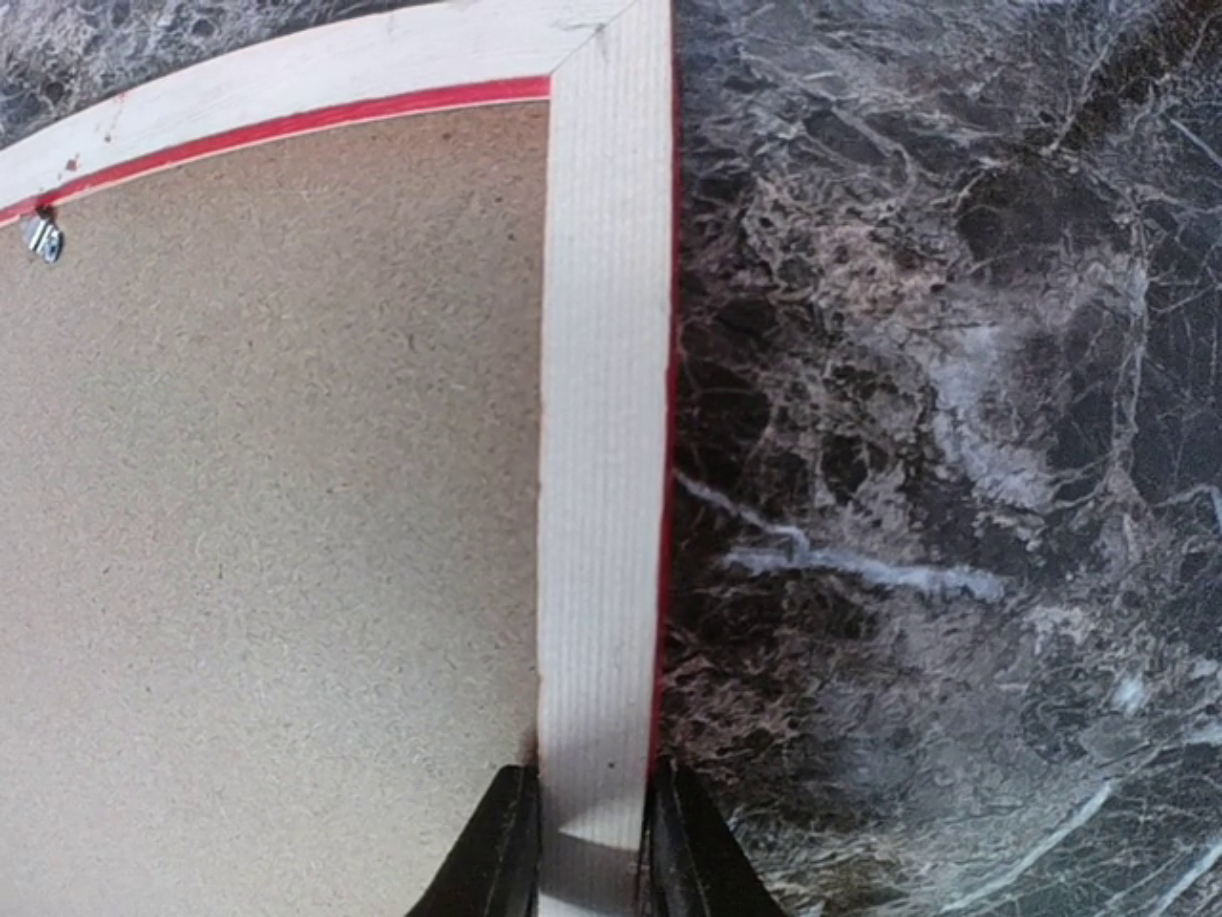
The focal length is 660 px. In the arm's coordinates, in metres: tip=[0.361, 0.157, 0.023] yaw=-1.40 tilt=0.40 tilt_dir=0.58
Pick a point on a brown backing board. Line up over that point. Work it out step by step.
Brown backing board: pixel (270, 371)
Going straight down, the gripper lands at: (600, 779)
Gap right in the image ≈ -0.058 m
Gap up in the image ≈ 0.067 m
Image right, in the arm's axes = (cos(yaw), sin(yaw)) = (cos(-1.40), sin(-1.40)) = (0.170, -0.985)
Image up, in the arm's axes = (-sin(yaw), cos(yaw)) = (0.985, 0.170)
Move = gap right * image right + gap up * image up = -0.058 * (0.170, -0.985) + 0.067 * (0.985, 0.170) = (0.056, 0.069) m
New position = tip + move = (0.361, 0.157) + (0.056, 0.069) = (0.417, 0.226) m
Length of the move = sqrt(0.056^2 + 0.069^2) = 0.089 m
Lined up before moving (within 0.02 m)? 0.089 >= 0.02, so no
